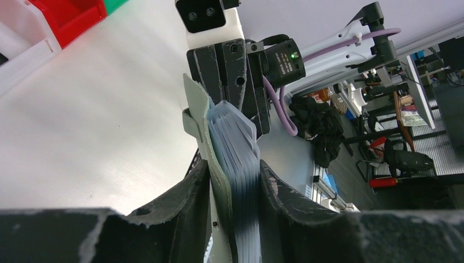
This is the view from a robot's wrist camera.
The off-center distance of the white bin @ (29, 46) from the gripper centerline is 32.7 cm left.
The along-axis distance from the fingertips to the white bin works out to 26.7 cm.
